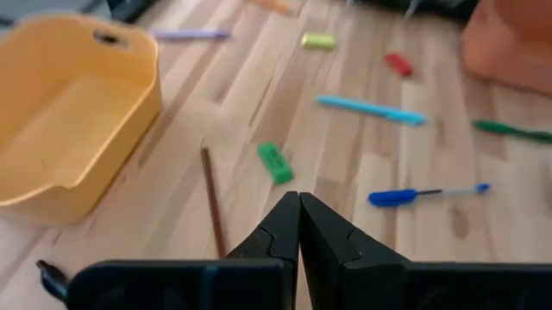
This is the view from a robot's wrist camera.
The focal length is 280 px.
If y increases upward from the bottom of the image, is the y of the orange-red eraser at pixel (395,59) minus the y of the green eraser at pixel (279,168) negative or positive?
Options: negative | positive
=> positive
If the wrist rolled 180 degrees so the camera is upside down, would the orange-red eraser at pixel (395,59) show up to the right or left of the green eraser at pixel (279,168)?
Options: right | left
=> left
To pass between the green eraser at pixel (279,168) and the orange-red eraser at pixel (395,59) without going around either, which side of the green eraser at pixel (279,168) should the fingers skim past, left or right?
Options: right | left
=> right
With y measured upward from the image's bottom edge, is the y of the orange-red eraser at pixel (395,59) less than the y of the green eraser at pixel (279,168)?
Options: yes | no
=> no
